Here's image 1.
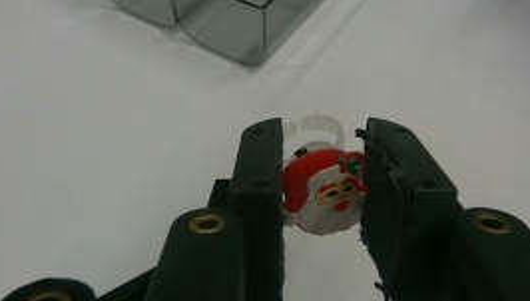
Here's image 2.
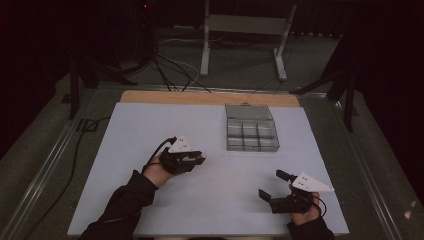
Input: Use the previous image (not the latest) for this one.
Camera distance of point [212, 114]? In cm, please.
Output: 22.8
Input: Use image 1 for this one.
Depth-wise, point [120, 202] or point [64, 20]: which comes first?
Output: point [120, 202]
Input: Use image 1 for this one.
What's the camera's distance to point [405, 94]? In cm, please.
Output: 23.4
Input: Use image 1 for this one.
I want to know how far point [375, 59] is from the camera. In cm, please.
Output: 24.9
